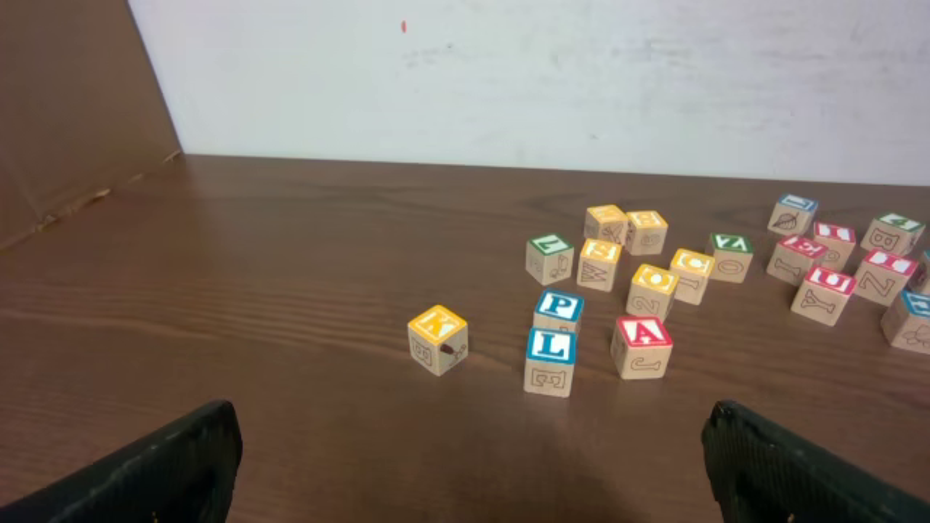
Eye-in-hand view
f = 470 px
**Question:** If I crop a thin strip at a time from the left side, which of the block at (x=438, y=329) or the yellow-faced cube at (x=650, y=298) stays in the picture longer? Format: JSON
**Answer:** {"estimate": "the yellow-faced cube"}

**Question:** Measured horizontally, which is nearer the left border of the photo: the yellow-faced cube at (x=650, y=298) or the block at (x=438, y=329)? Format: JSON
**Answer:** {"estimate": "the block"}

